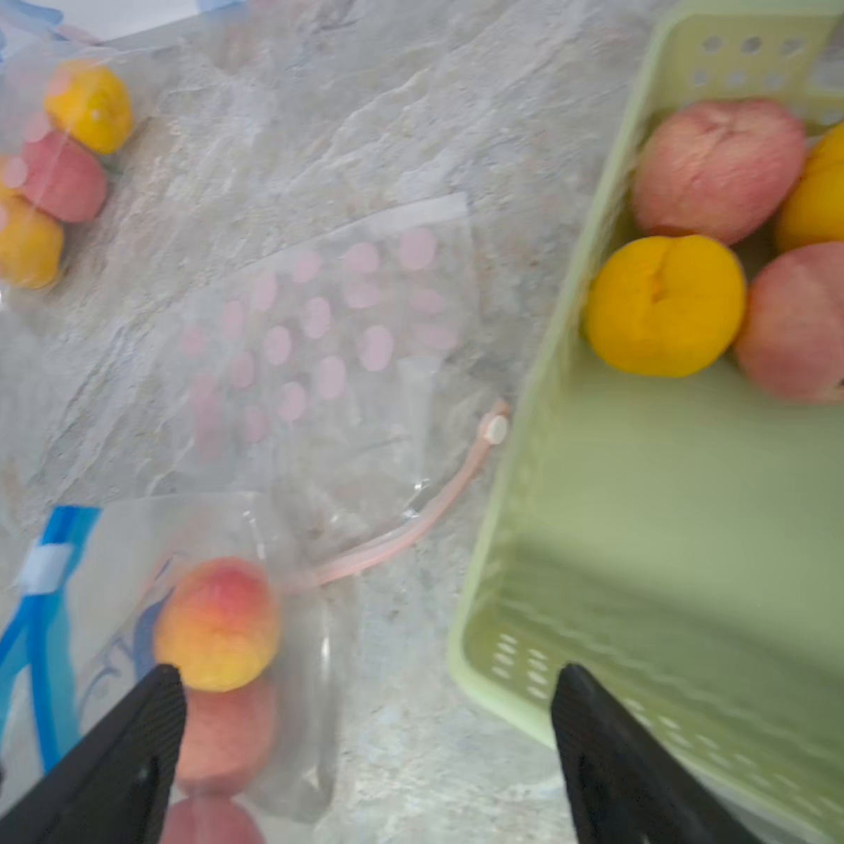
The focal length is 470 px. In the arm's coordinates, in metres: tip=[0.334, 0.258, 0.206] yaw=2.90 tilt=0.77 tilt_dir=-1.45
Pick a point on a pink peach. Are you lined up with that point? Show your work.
Pink peach: at (231, 719)
Spot straight below the gripper: (463, 617)
Error right in the image ≈ -0.118 m
Error up in the image ≈ -0.051 m
Image right, in the arm's axes = (cos(yaw), sin(yaw)) = (cos(2.90), sin(2.90)) = (-0.971, 0.239)
Image up, in the arm's axes = (-sin(yaw), cos(yaw)) = (-0.239, -0.971)
Move = error right × image right + error up × image up = -0.118 × (-0.971, 0.239) + (-0.051) × (-0.239, -0.971) = (0.127, 0.021) m
New position = tip + move = (0.334, 0.258) + (0.127, 0.021) = (0.461, 0.279) m
Length of the move = √(0.127² + 0.021²) = 0.129 m
Lined up (within 0.02 m)? 0.129 ≥ 0.02, so no
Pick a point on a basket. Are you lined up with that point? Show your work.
Basket: at (807, 575)
Spot straight below the gripper: (463, 617)
Error right in the image ≈ 0.155 m
Error up in the image ≈ 0.016 m
Image right, in the arm's axes = (cos(yaw), sin(yaw)) = (cos(2.90), sin(2.90)) = (-0.971, 0.239)
Image up, in the arm's axes = (-sin(yaw), cos(yaw)) = (-0.239, -0.971)
Move = error right × image right + error up × image up = 0.155 × (-0.971, 0.239) + 0.016 × (-0.239, -0.971) = (-0.154, 0.022) m
New position = tip + move = (0.334, 0.258) + (-0.154, 0.022) = (0.180, 0.280) m
Length of the move = √((-0.154)² + 0.022²) = 0.156 m
Lined up (within 0.02 m)? 0.156 ≥ 0.02, so no
